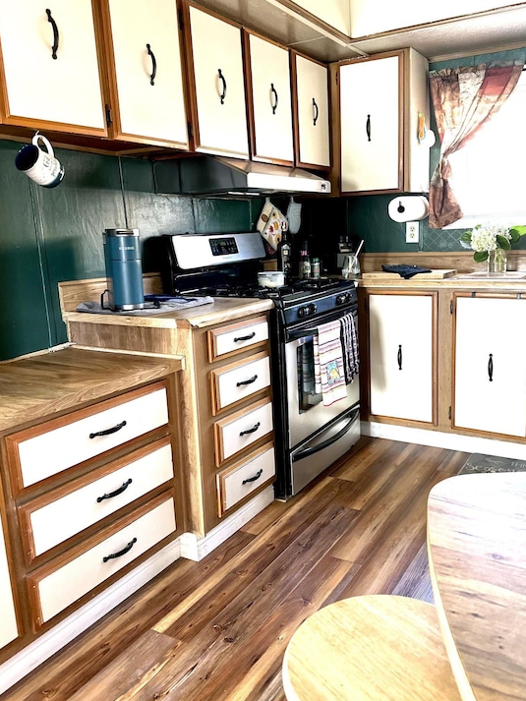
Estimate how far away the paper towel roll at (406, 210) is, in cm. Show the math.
Endpoints: (387, 209), (428, 209)
Actual span: about 23.9 cm
Apparent span = 428 - 387 = 41 px
Focal length: about 600 px
Distance = focal length * actual span / apparent span = 600 * 23.9 / 41 = 349.8 cm
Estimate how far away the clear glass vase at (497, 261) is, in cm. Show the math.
Endpoints: (497, 248), (497, 274)
Actual span: about 14.5 cm
Apparent span = 274 - 248 = 26 px
Distance = focal length * actual span / apparent span = 600 * 14.5 / 26 = 334.6 cm
